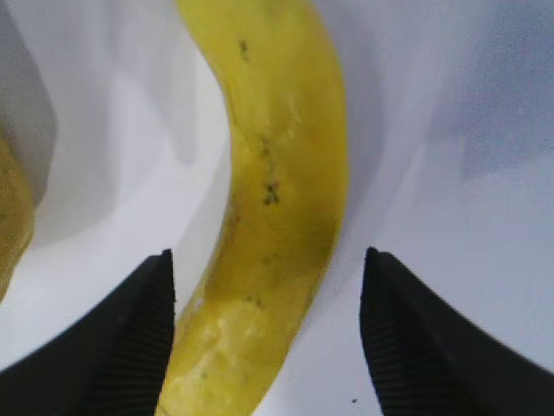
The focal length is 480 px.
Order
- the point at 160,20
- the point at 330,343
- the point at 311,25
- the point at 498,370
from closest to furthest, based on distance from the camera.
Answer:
1. the point at 498,370
2. the point at 311,25
3. the point at 160,20
4. the point at 330,343

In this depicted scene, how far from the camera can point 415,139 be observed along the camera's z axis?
16.0cm

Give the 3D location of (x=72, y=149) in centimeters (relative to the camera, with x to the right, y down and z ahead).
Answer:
(-6.8, -1.9, 16.0)

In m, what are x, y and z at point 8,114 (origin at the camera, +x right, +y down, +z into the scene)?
(-0.087, -0.031, 0.156)

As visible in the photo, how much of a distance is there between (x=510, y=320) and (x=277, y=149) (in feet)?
0.380

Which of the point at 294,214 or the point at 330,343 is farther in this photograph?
the point at 330,343

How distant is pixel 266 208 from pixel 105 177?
65 mm

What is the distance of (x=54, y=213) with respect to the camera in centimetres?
16.6

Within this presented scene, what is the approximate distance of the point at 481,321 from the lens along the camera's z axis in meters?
0.181

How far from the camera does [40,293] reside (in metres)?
0.175

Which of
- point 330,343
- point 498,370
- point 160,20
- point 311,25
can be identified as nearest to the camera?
point 498,370

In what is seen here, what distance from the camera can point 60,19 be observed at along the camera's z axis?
0.148 meters

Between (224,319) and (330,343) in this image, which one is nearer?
(224,319)

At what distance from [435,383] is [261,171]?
6.8 centimetres

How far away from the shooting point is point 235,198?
13.7 centimetres

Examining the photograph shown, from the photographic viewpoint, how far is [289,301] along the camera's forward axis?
0.447 ft

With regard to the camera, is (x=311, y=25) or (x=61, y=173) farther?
(x=61, y=173)

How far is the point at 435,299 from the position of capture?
9.5 centimetres

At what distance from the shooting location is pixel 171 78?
15.3 cm

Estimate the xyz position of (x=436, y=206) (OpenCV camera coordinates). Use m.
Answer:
(0.055, -0.001, 0.167)

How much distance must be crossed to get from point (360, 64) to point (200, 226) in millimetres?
76

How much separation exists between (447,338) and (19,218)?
4.64 inches
